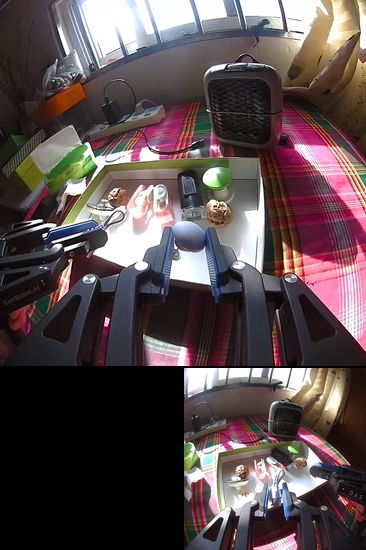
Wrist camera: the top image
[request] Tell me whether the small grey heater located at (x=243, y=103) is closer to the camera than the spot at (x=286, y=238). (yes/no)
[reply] No.
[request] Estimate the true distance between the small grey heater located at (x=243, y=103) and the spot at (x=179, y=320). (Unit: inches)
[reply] approx 10.3 in
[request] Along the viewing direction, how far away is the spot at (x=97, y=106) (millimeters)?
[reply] 612 mm from the camera.
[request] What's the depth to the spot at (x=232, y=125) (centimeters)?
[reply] It's about 24.3 cm away.
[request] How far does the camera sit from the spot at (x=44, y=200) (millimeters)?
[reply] That's 333 mm.
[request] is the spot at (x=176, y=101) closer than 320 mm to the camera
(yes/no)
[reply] No.
